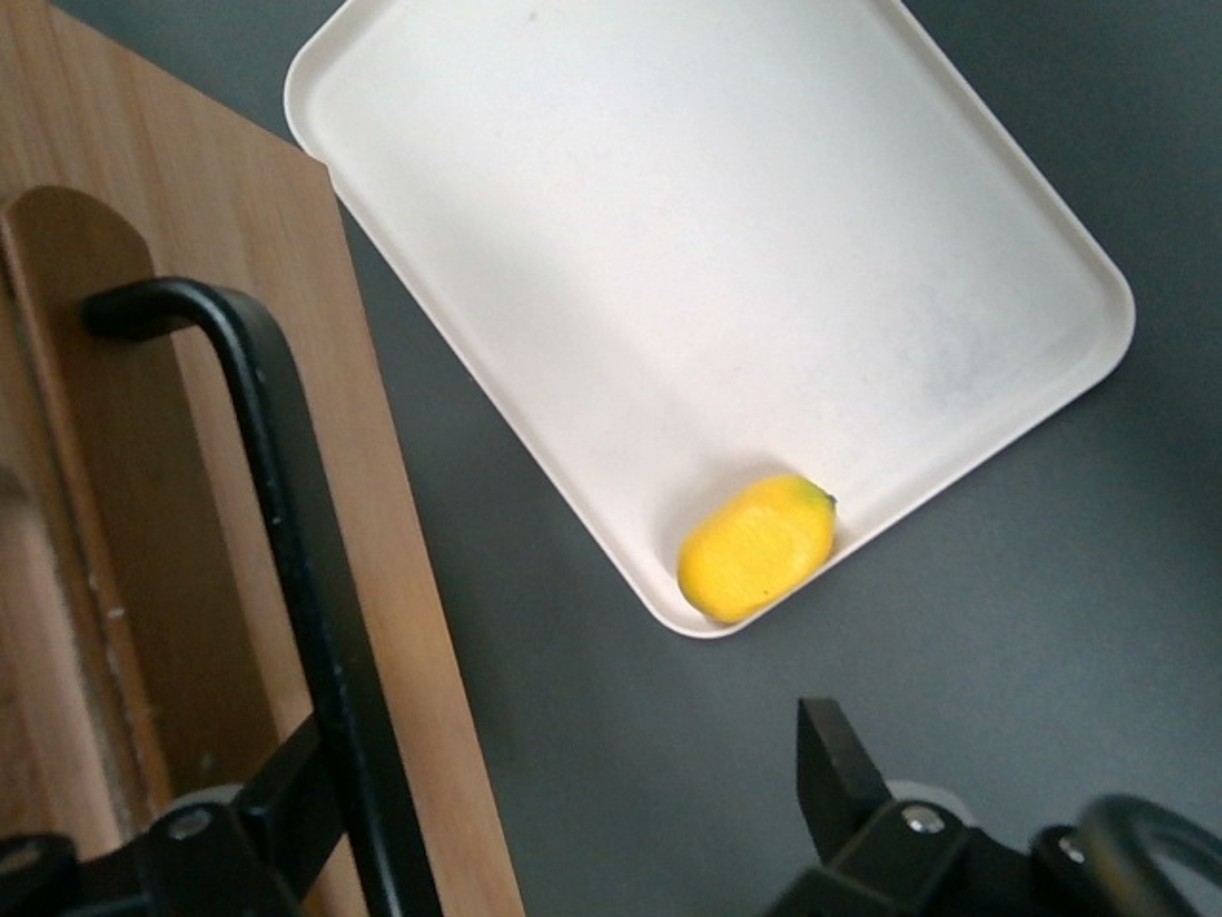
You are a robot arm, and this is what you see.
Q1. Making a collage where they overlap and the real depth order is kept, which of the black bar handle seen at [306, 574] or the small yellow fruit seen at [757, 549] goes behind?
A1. The small yellow fruit.

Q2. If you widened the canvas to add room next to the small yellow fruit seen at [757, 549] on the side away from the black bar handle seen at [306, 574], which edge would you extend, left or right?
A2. Right.

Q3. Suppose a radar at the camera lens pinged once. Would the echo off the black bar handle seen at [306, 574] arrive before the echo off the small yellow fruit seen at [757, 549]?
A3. Yes.

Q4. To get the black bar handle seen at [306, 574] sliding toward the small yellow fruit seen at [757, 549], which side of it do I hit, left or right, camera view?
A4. Left.

